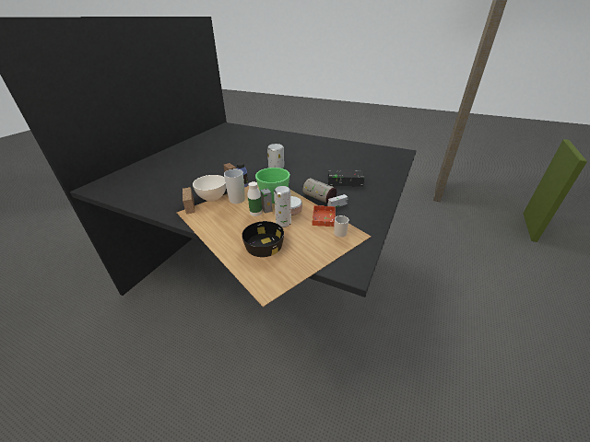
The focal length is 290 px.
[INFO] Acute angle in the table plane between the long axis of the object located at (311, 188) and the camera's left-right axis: 42°
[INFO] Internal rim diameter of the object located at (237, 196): 7 cm
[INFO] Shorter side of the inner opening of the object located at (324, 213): 7 cm
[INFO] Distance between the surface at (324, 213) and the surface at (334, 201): 6 cm
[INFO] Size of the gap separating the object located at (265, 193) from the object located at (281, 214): 6 cm
